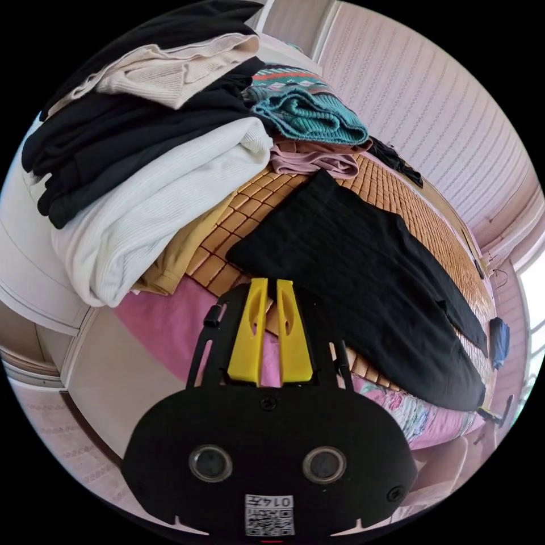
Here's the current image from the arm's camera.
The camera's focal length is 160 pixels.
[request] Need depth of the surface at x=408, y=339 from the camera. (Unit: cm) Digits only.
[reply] 19.7
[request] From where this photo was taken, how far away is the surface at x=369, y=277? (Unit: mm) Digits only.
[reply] 236
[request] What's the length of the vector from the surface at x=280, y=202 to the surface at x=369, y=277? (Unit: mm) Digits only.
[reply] 209
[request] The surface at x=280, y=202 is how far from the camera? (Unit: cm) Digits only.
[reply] 28.5
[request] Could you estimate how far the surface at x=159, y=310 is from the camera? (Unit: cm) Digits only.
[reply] 17.4
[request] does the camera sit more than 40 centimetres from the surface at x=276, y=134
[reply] no
